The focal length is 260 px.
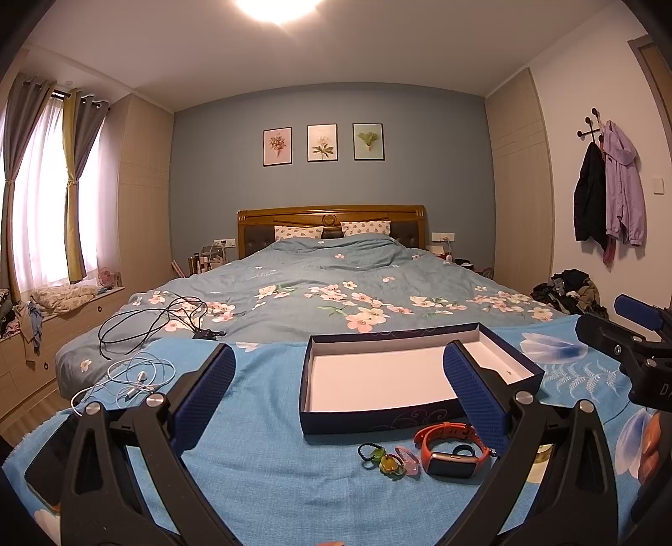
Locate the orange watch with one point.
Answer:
(452,452)

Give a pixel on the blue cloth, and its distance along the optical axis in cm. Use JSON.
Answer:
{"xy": [261, 471], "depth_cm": 16.9}

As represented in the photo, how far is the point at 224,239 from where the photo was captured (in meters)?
2.498

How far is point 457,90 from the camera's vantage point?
212.1 cm

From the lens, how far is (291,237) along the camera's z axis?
2.244 metres

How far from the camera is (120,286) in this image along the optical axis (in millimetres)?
1735

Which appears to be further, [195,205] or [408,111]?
[195,205]

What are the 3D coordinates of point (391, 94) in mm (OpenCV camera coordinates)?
(547, -1840, 2196)

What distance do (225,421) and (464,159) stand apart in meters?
2.843

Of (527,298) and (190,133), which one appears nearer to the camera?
(527,298)

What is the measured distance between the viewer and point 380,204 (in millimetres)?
2407

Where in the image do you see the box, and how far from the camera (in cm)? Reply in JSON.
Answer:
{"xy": [420, 420], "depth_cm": 22.5}

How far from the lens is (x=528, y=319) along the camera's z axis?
64.9 cm

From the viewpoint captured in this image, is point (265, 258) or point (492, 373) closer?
point (492, 373)

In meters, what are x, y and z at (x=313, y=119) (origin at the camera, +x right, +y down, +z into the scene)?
(-0.255, -1.518, 2.267)

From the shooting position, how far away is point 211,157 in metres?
2.348

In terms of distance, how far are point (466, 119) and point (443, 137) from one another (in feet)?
1.325

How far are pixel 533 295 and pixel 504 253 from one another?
89.5 cm

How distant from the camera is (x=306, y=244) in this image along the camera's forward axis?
6.870 feet

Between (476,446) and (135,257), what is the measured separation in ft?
9.080
